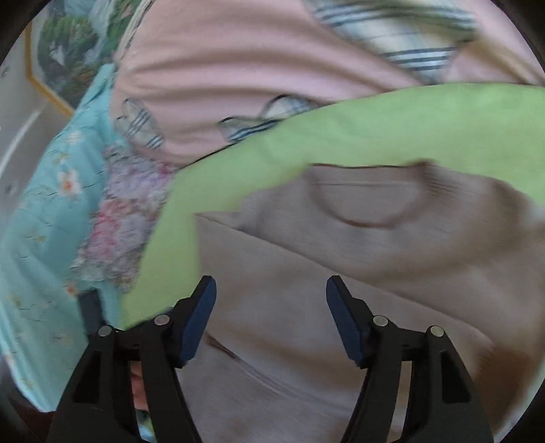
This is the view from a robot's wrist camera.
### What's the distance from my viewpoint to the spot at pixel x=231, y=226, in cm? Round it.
30

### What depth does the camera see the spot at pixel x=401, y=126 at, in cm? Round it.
20

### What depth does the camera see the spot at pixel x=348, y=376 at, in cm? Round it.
15

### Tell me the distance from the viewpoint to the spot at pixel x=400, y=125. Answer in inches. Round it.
8

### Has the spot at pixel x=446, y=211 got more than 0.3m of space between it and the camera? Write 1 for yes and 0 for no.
0

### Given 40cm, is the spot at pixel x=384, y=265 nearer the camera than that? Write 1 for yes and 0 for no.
1

